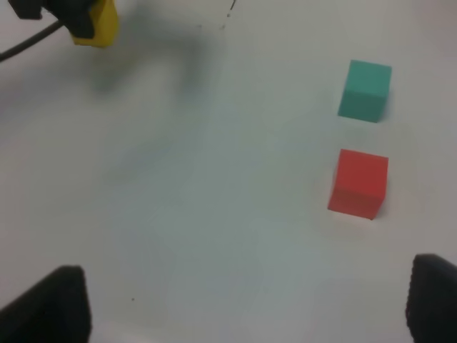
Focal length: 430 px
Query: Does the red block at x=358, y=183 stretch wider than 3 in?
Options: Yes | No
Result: No
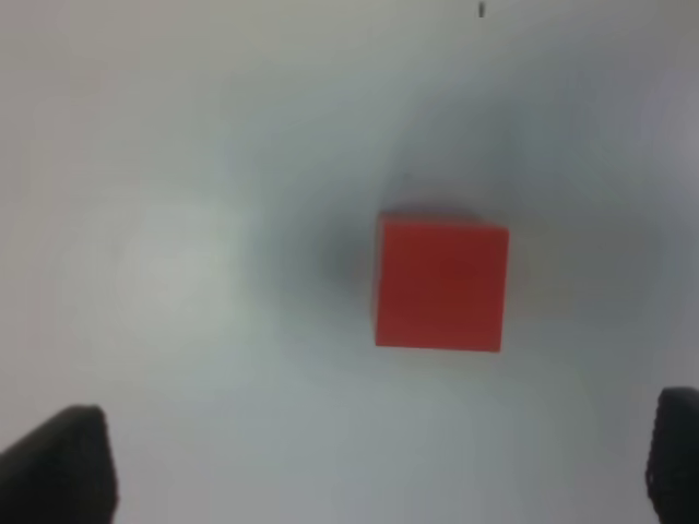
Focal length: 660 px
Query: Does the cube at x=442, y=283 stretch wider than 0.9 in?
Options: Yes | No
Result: Yes
